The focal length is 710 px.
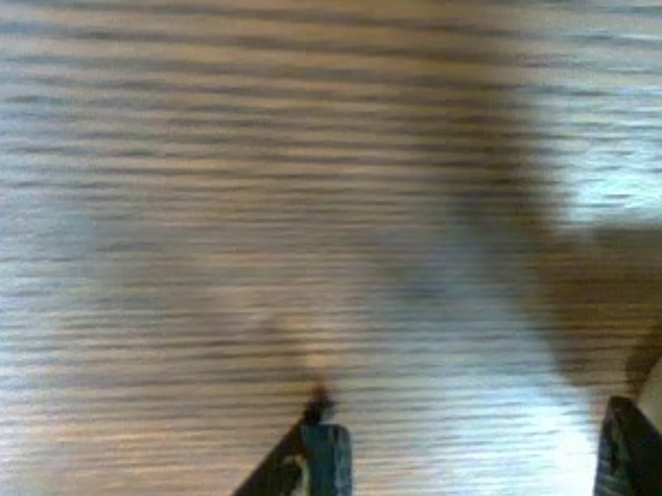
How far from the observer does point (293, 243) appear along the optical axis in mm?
77

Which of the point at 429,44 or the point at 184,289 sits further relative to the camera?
the point at 184,289

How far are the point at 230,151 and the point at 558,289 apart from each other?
4.1 cm

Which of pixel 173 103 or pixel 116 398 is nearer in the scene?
pixel 173 103

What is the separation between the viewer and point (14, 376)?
0.09m

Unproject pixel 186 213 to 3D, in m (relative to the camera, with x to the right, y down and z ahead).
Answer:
(-0.014, -0.004, 0.074)

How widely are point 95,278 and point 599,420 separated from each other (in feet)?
0.23

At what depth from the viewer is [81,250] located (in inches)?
3.06

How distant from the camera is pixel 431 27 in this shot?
0.06 meters

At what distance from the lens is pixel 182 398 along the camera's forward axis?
0.10 metres

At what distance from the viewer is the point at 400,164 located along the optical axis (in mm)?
70

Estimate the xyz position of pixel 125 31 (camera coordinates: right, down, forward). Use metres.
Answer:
(-0.017, -0.018, 0.061)

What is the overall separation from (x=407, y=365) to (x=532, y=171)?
33 mm

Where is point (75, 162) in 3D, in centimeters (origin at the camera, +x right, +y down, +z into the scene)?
(-2.3, -0.8, 7.0)

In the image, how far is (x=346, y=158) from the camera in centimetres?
7.0

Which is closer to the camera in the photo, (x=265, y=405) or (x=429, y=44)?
(x=429, y=44)

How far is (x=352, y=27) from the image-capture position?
6.1cm

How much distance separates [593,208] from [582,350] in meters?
0.02

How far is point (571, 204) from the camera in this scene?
7.4 centimetres

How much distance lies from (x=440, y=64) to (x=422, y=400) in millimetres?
50

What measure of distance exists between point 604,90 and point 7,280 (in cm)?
6.4
